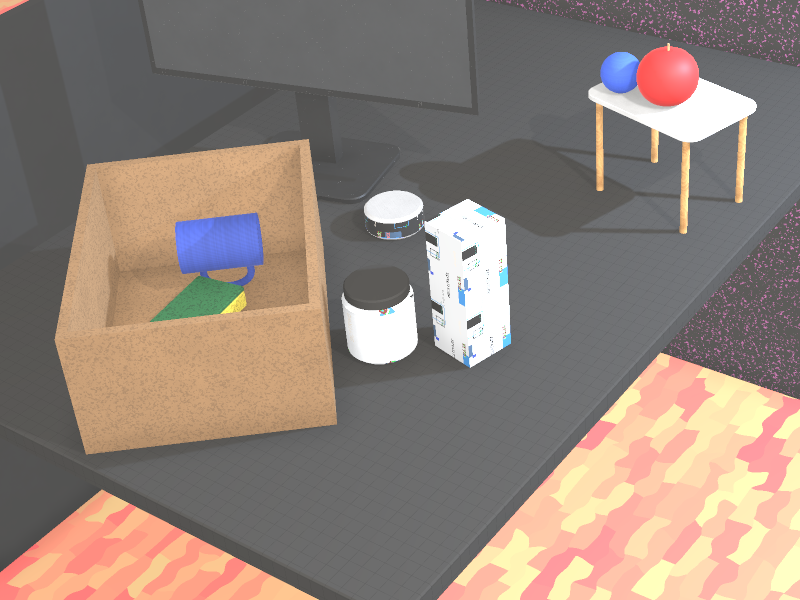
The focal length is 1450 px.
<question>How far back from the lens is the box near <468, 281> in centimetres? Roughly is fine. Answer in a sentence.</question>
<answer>The box near <468, 281> sits 173 cm from the camera.</answer>
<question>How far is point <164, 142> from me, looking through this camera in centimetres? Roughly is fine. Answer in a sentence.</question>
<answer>The distance from the camera to point <164, 142> is 257 cm.</answer>
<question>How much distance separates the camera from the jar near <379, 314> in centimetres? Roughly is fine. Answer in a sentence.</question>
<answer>The camera sees the jar near <379, 314> at a depth of 177 cm.</answer>
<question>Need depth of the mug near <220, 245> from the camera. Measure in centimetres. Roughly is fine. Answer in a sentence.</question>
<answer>The distance between the lens and the mug near <220, 245> is 191 cm.</answer>
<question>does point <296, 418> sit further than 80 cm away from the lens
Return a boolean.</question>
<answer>true</answer>
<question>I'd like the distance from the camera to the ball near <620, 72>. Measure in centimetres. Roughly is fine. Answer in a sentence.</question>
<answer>The ball near <620, 72> is at a depth of 198 cm.</answer>
